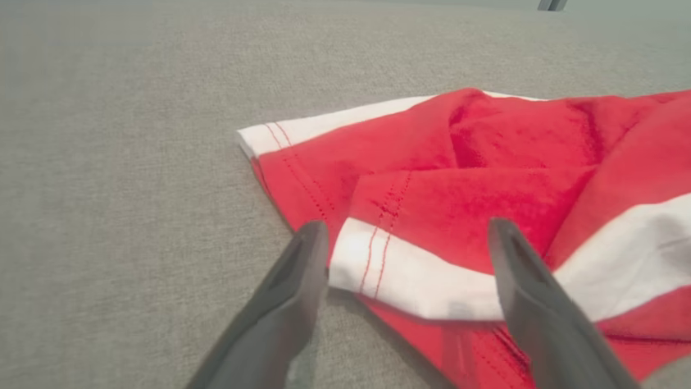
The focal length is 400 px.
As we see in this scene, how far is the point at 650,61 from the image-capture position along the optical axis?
313 mm

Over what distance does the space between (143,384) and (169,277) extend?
0.035m

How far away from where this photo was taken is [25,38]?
24.7cm

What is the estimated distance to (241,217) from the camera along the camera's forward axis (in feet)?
0.546

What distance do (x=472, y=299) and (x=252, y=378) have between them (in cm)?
7.9

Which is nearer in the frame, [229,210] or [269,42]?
[229,210]

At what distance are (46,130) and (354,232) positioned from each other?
0.496 feet

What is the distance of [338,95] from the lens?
22.6cm

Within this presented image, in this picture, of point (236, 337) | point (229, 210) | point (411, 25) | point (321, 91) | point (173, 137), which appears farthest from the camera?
point (411, 25)

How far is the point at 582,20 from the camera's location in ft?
1.195

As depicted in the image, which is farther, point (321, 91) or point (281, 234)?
point (321, 91)

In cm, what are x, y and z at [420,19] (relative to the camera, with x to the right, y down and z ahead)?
(5.8, -13.7, 30.9)

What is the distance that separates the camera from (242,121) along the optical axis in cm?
20.6

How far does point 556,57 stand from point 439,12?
4.02 inches

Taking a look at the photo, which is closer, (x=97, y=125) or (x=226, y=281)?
(x=226, y=281)

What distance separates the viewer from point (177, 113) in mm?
207

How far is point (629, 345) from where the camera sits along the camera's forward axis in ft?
0.413

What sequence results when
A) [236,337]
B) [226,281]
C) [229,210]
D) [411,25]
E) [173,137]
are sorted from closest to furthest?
[236,337] < [226,281] < [229,210] < [173,137] < [411,25]

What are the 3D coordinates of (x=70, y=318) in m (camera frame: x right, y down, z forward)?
(-0.085, 0.039, 0.137)

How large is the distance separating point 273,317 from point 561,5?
864mm

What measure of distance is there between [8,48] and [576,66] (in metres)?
0.358

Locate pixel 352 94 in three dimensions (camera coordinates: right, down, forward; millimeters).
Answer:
(5, -56, 228)

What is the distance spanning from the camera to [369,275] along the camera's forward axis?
0.423 feet
